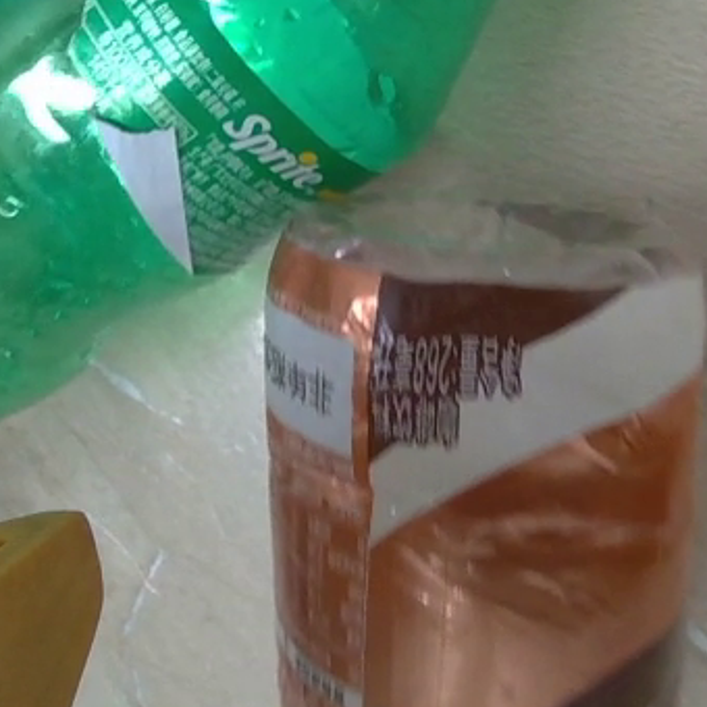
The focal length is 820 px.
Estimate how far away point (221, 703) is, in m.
0.171
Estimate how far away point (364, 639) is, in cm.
9.5
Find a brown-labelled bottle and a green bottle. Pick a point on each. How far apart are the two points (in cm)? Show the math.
Brown-labelled bottle: at (477, 529), depth ≈ 8.6 cm
Green bottle: at (190, 71), depth ≈ 9.8 cm
Offset across the image ≈ 6.1 cm
Depth offset = 9.8 - 8.6 = 1.2 cm
Total distance = √(offset across the image² + depth offset²) = √(6.1² + 1.2²) = 6.2 cm
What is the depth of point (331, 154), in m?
0.109
